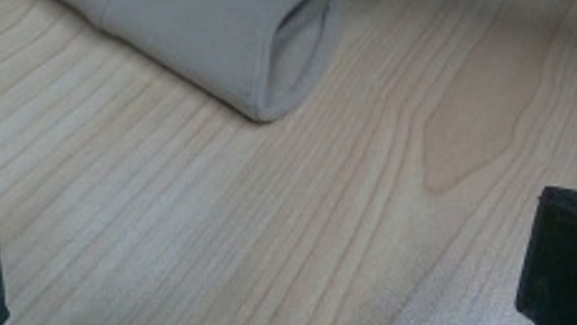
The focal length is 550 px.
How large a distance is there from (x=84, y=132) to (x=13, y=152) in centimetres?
1.8

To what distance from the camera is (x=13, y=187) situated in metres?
0.12

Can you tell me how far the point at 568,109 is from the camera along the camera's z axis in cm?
17.7

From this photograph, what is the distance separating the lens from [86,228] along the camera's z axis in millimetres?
121

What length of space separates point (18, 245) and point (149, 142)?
42 mm

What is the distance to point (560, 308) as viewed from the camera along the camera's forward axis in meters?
0.09

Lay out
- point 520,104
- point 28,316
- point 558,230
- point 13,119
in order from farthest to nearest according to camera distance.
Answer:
point 520,104 → point 13,119 → point 28,316 → point 558,230

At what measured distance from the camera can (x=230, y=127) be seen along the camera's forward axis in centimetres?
14.9

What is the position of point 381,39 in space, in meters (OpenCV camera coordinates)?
(0.029, -0.040, 0.184)

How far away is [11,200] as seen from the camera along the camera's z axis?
0.12 m

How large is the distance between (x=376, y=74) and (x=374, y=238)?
0.06m

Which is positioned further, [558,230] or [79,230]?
[79,230]

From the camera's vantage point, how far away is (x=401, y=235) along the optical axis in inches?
5.39

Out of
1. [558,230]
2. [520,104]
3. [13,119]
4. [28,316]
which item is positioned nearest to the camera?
[558,230]

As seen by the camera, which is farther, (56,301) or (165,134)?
(165,134)

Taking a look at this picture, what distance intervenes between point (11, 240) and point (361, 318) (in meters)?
0.08

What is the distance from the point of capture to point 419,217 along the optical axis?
141 millimetres

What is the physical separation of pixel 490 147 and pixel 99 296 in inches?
4.42

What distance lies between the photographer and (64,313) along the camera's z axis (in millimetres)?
108

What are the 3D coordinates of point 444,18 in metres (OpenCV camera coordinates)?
(0.052, -0.048, 0.197)

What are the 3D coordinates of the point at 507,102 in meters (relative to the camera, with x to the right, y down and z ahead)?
(0.064, -0.018, 0.175)

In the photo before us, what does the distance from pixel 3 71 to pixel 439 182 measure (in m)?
0.12
